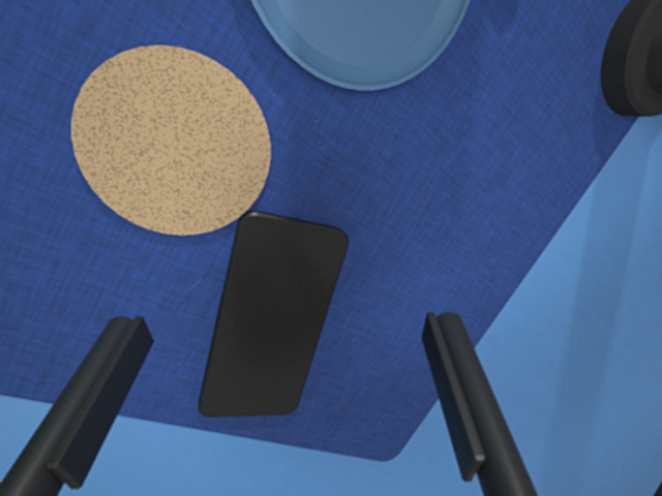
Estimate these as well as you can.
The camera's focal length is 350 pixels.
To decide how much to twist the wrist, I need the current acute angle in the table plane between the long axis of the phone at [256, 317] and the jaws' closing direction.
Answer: 73°.
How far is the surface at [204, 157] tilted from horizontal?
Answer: 0°.
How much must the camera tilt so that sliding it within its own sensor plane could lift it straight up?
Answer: 62°.
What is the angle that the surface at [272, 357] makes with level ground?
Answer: 0°.
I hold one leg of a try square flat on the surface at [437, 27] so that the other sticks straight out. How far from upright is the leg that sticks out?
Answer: 26°.
